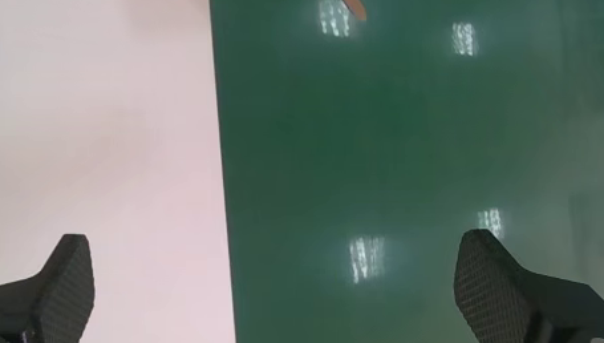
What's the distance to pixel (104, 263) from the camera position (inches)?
13.7 in
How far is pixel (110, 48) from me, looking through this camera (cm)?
37.1 cm
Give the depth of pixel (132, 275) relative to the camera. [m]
0.361 m
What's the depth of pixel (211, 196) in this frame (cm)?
41.6 cm
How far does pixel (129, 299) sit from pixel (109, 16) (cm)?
18.4 cm
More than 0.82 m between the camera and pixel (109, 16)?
no
